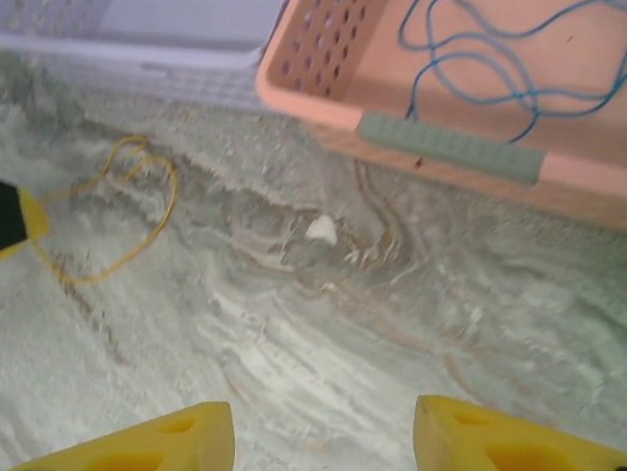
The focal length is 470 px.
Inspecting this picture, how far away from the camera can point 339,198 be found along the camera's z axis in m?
0.299

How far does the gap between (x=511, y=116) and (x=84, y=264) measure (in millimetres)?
316

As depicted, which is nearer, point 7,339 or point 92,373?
point 92,373

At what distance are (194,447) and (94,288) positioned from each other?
31.2 cm

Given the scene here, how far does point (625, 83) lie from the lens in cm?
25.5

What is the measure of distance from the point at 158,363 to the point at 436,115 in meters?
0.241

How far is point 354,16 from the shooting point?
29.4cm

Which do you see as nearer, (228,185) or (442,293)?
(442,293)

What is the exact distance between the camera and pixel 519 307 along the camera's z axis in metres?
0.245

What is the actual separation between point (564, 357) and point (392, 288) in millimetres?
95

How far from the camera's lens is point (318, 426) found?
26.3 centimetres

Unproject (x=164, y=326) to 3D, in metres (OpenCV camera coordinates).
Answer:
(-0.101, 0.062, 0.317)

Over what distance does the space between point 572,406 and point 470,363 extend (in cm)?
5.1

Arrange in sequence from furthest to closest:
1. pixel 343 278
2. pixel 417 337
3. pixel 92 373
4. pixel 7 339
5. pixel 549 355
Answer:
pixel 7 339
pixel 92 373
pixel 343 278
pixel 417 337
pixel 549 355

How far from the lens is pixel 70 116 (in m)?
0.410

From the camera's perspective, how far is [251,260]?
30.9 centimetres

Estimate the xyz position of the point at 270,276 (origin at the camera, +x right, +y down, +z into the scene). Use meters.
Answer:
(-0.028, 0.026, 0.301)

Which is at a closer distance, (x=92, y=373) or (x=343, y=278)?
(x=343, y=278)

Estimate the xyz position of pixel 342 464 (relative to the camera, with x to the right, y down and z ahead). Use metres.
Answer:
(0.016, 0.126, 0.253)

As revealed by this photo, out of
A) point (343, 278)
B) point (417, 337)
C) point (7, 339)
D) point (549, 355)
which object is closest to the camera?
point (549, 355)

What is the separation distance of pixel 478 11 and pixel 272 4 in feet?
0.508

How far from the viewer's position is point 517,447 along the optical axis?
0.231ft

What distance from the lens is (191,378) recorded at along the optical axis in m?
0.299
